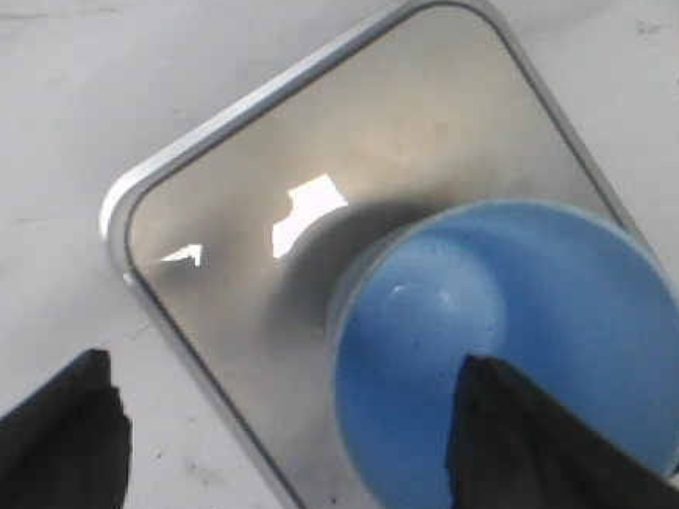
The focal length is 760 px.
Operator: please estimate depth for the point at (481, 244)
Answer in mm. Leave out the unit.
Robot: 228
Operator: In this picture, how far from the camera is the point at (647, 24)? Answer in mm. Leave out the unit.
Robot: 275
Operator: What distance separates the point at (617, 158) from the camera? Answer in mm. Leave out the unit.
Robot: 277
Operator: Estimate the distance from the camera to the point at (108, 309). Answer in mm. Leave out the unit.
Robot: 259
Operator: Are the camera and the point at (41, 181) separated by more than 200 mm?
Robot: Yes
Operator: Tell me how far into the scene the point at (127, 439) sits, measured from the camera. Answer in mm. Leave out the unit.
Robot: 122
